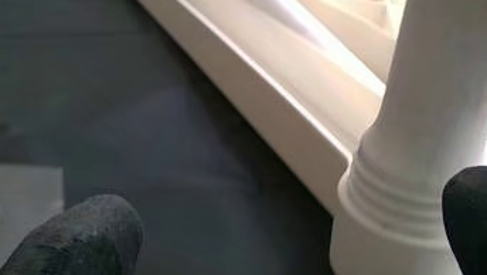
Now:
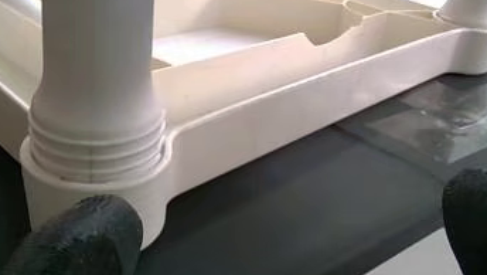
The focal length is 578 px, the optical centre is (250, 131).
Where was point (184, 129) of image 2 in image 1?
out of view
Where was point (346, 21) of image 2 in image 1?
out of view
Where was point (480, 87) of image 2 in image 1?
out of view
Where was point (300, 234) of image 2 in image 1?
out of view
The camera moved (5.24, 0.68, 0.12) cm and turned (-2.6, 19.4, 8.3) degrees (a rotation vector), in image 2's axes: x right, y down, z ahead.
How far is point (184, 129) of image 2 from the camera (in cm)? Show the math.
Same point in image 1: out of view, so can't triangulate
Estimated depth: about 25.3 cm
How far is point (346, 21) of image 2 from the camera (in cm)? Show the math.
Same point in image 1: out of view, so can't triangulate
Estimated depth: about 46.6 cm
